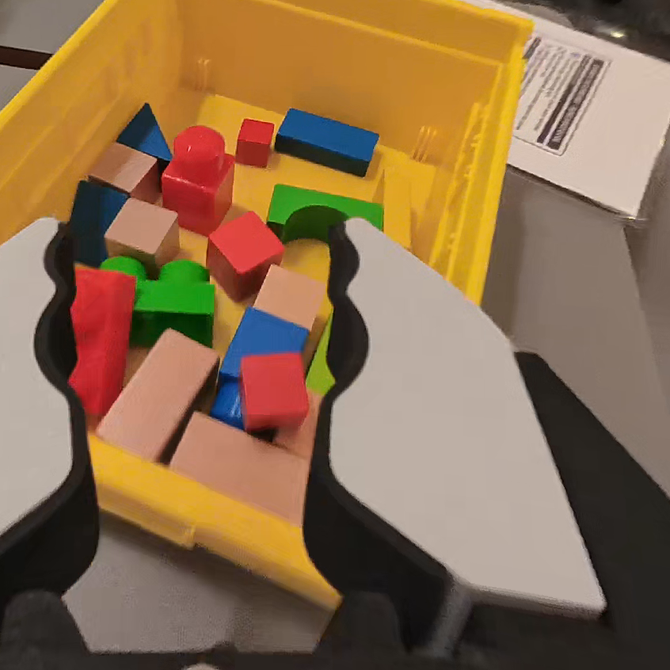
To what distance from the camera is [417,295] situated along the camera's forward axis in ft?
0.352

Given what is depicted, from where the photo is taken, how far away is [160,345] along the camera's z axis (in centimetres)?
28.5

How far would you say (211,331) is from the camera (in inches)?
12.13

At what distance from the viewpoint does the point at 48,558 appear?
6.9 cm

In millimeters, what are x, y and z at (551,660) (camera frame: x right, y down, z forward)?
(17, 28, 66)

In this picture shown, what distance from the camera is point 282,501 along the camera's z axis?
0.876ft

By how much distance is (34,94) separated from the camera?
253 millimetres

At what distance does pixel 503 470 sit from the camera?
0.082m

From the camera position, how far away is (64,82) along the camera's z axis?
0.896 ft

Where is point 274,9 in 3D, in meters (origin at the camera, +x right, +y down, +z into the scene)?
(-0.040, -0.197, 0.361)

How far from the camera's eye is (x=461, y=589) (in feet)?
0.228
